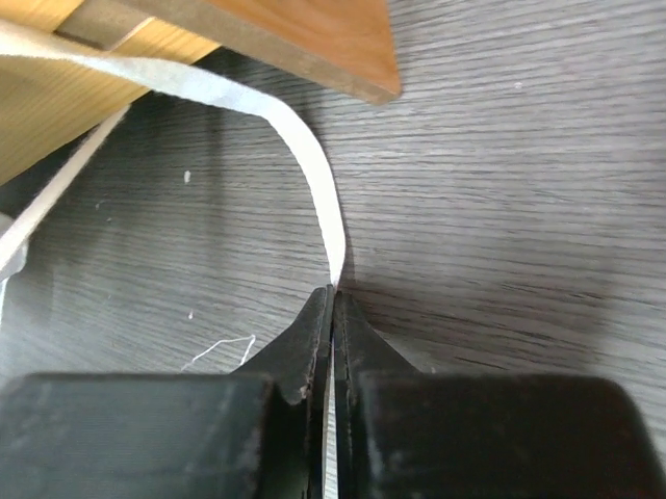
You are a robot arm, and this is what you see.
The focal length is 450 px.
Input: How far away from the viewer does the spot at pixel (660, 427) sit? [centimeters]
Output: Close to 10.3 cm.
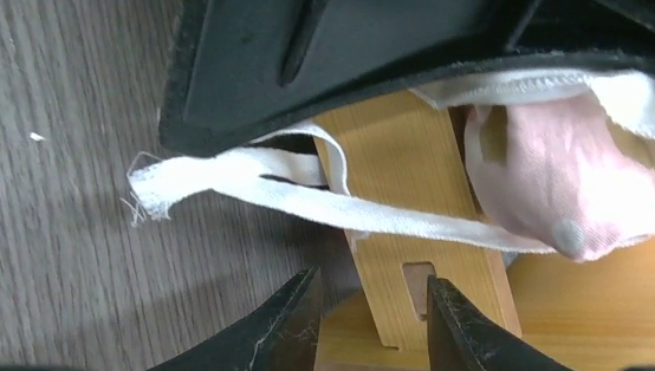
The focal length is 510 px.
Input: How far away from the viewer does the spot at pixel (272, 79) sit? [centimeters]
Output: Close to 11.9 cm.
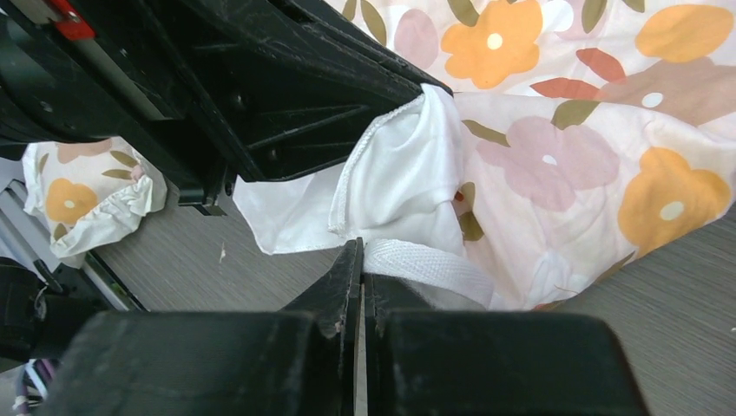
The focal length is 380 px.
Input: How far away from the viewer does the spot at pixel (338, 252) sit? [centimeters]
Output: Close to 37.2 cm.
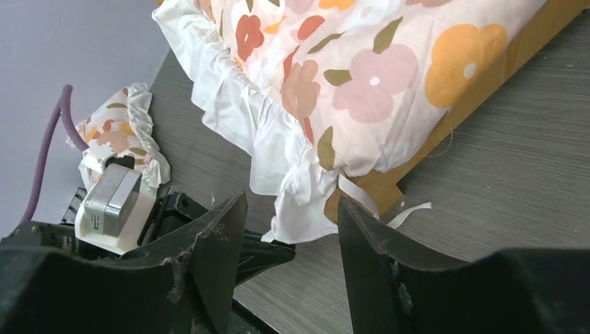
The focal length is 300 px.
Input: How far away from the viewer does the spot at pixel (319, 102) sit? [centimeters]
Output: Close to 23.7 cm.
